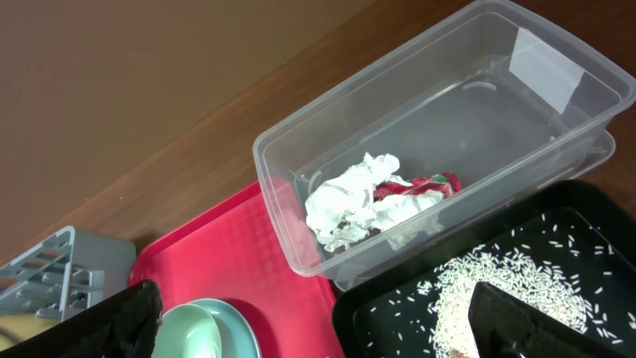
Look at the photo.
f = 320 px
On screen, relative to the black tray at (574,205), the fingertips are lower.
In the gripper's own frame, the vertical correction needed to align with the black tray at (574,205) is 8.0 cm down.
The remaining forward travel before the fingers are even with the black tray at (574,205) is 19.8 cm.
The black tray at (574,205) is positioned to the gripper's right.
